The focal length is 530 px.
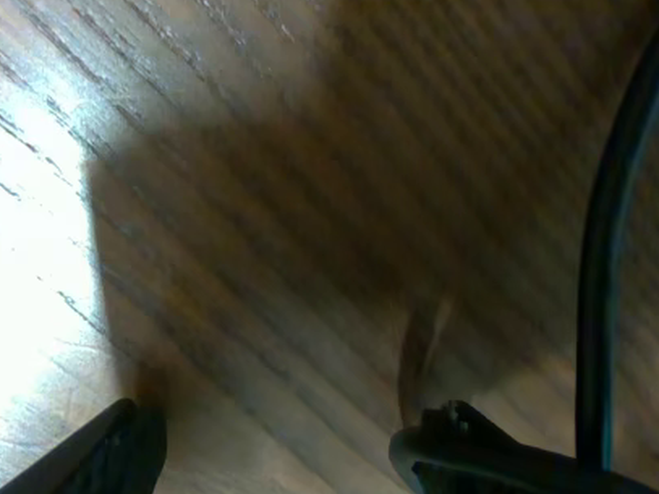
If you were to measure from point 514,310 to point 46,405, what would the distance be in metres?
0.087

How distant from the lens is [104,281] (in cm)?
8.4

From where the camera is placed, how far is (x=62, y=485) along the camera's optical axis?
6.1 centimetres

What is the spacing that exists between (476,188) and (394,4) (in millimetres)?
32

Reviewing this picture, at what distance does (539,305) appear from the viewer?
9.9 cm

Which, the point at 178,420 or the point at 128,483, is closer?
the point at 128,483

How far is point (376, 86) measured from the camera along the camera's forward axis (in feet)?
0.257

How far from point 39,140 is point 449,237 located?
66 mm

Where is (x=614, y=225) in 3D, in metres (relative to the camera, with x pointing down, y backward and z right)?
(-0.004, -0.093, 0.048)

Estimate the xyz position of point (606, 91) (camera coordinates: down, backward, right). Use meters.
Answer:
(-0.024, -0.084, 0.043)

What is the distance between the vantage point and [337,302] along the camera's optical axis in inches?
3.62

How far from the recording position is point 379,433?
0.347ft

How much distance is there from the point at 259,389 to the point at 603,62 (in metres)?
0.078

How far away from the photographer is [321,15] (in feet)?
0.239

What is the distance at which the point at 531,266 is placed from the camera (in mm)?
95

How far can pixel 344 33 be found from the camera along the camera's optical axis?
7.4 cm

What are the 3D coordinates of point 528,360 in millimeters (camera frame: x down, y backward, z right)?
(22, -104, 38)

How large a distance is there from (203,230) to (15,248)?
0.030 m

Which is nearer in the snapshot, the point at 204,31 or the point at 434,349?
the point at 204,31

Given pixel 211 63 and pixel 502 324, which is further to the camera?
pixel 502 324

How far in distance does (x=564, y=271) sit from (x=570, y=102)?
3.0 centimetres
